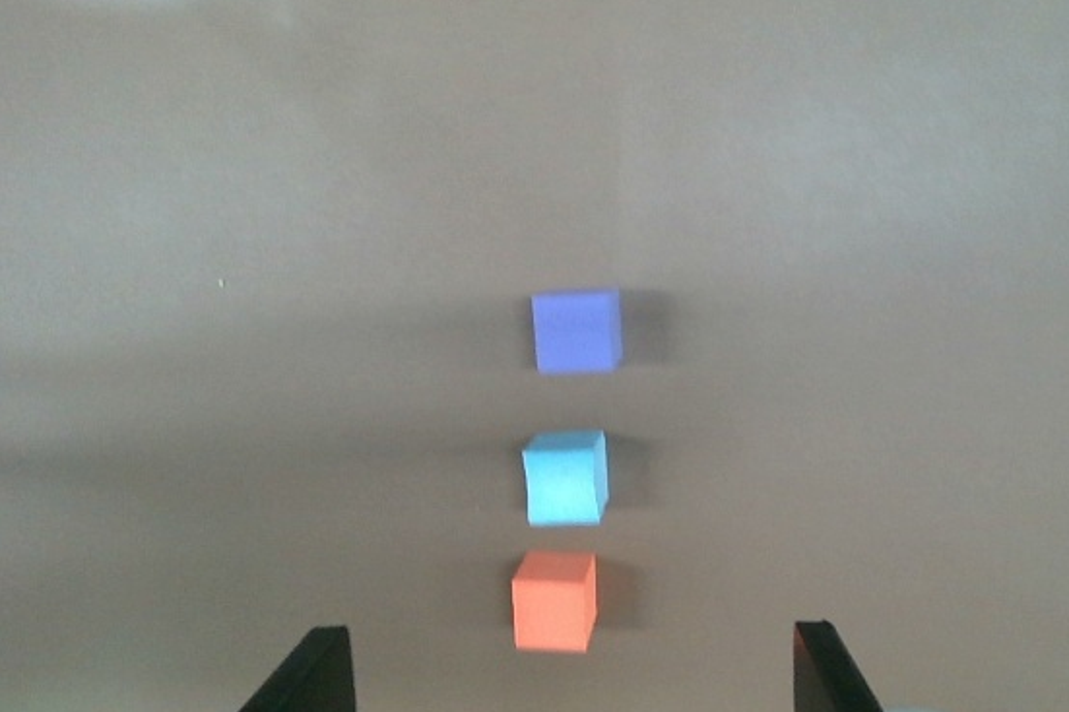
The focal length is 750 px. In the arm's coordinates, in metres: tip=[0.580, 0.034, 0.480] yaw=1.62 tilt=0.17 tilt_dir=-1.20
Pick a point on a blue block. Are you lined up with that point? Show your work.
Blue block: pixel (565, 464)
Going straight down, the gripper lands at: (698, 336)
Error right in the picture ≈ -0.103 m
Error up in the picture ≈ -0.097 m
Picture right, in the arm's axes = (cos(yaw), sin(yaw)) = (cos(1.62), sin(1.62)) = (-0.049, 0.999)
Picture up, in the arm's axes = (-sin(yaw), cos(yaw)) = (-0.999, -0.049)
Move = error right · picture right + error up · picture up = -0.103 · (-0.049, 0.999) + (-0.097) · (-0.999, -0.049) = (0.102, -0.098) m
Goal = tip + move = (0.580, 0.034) + (0.102, -0.098) = (0.682, -0.064) m
Length of the move = √(0.102² + (-0.098)²) = 0.141 m
Lined up (within 0.02 m)? 0.141 ≥ 0.02, so no
